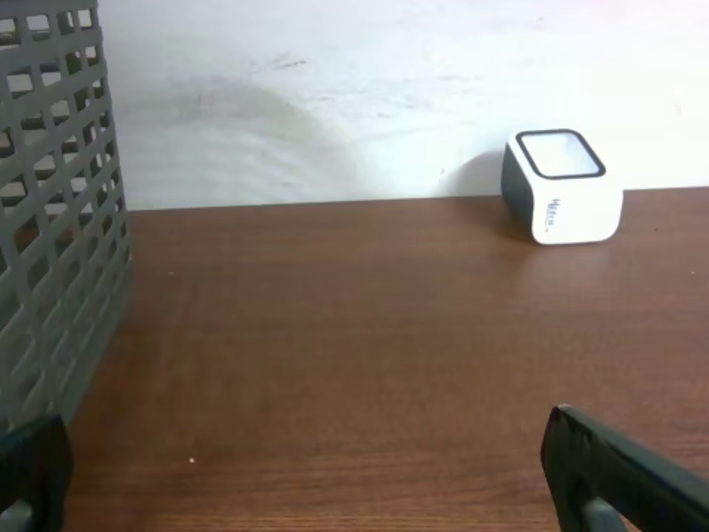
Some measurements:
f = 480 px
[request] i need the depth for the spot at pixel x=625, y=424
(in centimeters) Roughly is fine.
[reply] 32 cm
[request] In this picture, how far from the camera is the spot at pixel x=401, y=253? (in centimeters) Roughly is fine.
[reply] 51 cm
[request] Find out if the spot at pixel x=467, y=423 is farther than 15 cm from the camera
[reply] Yes
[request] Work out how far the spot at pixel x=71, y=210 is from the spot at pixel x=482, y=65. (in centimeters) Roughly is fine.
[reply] 48 cm
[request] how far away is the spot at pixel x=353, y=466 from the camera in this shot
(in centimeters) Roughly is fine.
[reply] 28 cm
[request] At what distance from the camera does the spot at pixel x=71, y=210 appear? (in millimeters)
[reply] 273 mm
